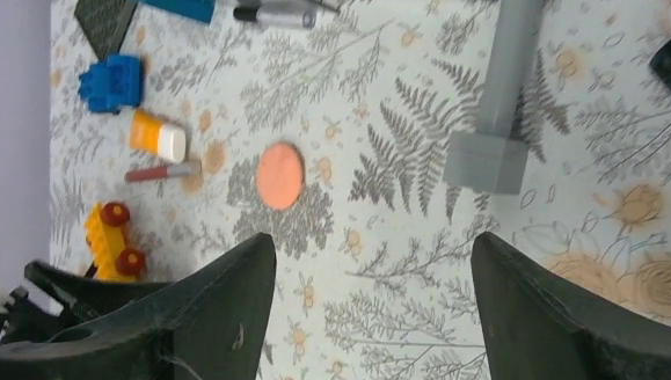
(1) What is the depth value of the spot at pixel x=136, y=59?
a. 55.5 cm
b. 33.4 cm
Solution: a
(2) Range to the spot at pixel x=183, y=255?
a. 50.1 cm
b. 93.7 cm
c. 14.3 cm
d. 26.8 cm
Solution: a
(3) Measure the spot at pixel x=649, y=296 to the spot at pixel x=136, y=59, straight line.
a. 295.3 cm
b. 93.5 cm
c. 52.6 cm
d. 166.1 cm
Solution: c
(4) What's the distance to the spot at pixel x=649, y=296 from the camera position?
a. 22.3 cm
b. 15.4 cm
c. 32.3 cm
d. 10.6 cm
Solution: a
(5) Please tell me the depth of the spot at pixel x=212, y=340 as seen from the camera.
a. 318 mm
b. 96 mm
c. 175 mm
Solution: b
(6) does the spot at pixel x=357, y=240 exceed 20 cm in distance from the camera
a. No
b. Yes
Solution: b
